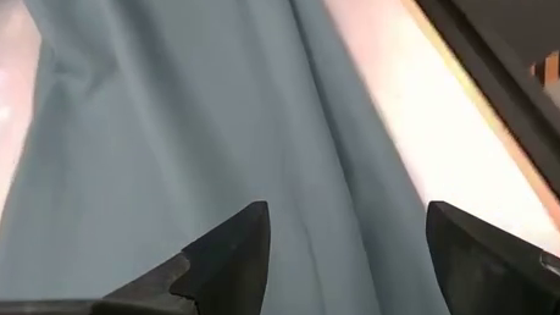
Prompt: The point at 254,65 or the point at 527,177, farther from camera?
Response: The point at 254,65.

Prompt: depth from camera for the point at 116,173
Response: 24.7 cm.

Prompt: Quick one: depth of the point at 275,159?
Response: 20.0 cm.

Prompt: Can you tell if the point at 127,128 is more than 10 cm away from the camera? True or false?
Response: True.

Prompt: Farther one, the point at 510,137 or the point at 338,167?
Response: The point at 338,167.

